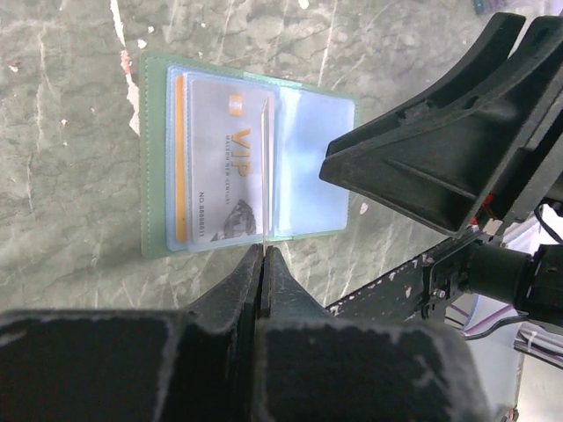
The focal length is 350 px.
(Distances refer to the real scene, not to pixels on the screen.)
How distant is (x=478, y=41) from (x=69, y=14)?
20.3cm

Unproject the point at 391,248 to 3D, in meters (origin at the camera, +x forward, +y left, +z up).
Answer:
(0.331, -0.107, -0.034)

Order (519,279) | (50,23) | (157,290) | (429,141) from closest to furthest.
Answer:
(50,23), (429,141), (157,290), (519,279)

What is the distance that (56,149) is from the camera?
0.151 meters

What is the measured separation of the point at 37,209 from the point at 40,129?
0.114 feet

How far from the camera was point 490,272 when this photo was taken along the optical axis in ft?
1.286

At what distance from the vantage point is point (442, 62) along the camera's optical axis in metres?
0.331

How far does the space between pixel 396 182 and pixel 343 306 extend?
0.149m

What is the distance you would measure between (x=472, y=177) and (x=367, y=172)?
0.052m

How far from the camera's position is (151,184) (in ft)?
0.587

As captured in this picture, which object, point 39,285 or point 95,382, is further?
point 39,285

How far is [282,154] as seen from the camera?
22.6 centimetres

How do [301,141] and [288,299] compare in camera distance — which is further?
[301,141]

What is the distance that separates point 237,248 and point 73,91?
0.121 meters

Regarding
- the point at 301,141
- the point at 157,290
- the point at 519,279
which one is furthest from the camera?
the point at 519,279

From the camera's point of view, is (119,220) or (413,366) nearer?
(413,366)

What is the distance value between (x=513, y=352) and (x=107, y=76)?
81.0 centimetres

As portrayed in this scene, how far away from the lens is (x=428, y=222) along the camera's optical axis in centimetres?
18.3

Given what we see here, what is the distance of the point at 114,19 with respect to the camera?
15.6cm

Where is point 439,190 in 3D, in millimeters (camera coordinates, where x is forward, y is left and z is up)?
(180, -83, 12)

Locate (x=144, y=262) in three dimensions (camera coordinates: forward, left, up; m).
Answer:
(0.184, 0.073, -0.026)

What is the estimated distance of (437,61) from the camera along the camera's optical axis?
32.6 cm

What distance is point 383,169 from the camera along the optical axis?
18.4 centimetres
